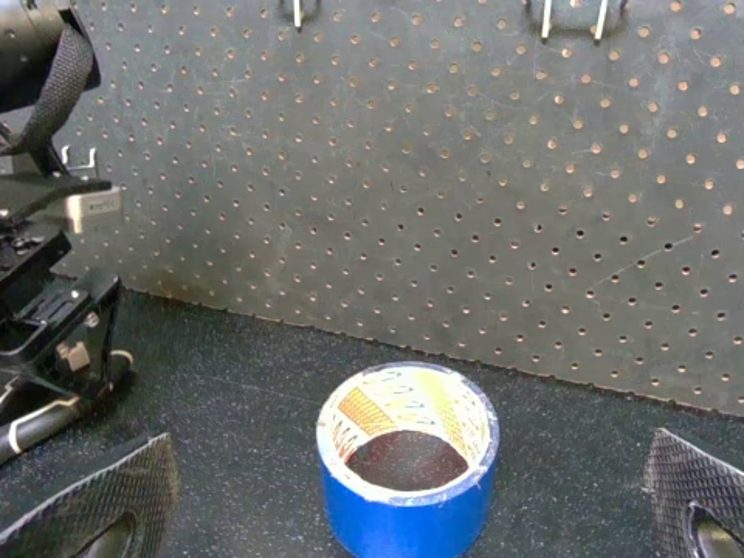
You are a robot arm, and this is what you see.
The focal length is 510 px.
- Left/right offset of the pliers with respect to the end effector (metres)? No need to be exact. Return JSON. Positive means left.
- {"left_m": 0.24}
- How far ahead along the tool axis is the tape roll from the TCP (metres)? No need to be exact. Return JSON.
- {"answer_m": 0.14}
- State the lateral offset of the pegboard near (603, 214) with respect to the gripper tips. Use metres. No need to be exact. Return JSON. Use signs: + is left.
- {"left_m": -0.11}
